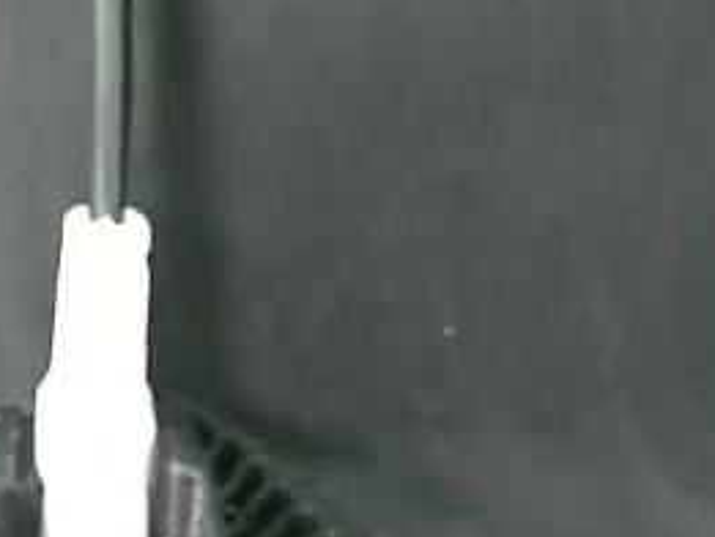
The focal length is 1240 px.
Find the distance between the plug at x=89, y=428 and the surface at x=195, y=163.
=> 1.0 inches
What's the distance to the surface at x=634, y=141 from the camera position?
=> 4.3 inches
Camera-to-plug at x=89, y=428 range?
=> 4.3 inches
Are the camera and the surface at x=195, y=163 less than 7 inches apart? Write 1 for yes and 0 for no.
=> 1
does the surface at x=308, y=489 exceed 3 inches in distance from the camera
Write 1 for yes and 0 for no.
=> 1
Estimate how far from the lens the surface at x=132, y=105 is.
=> 4.1 inches
Please report the distance between the lens and the surface at x=272, y=1.
=> 4.1 inches
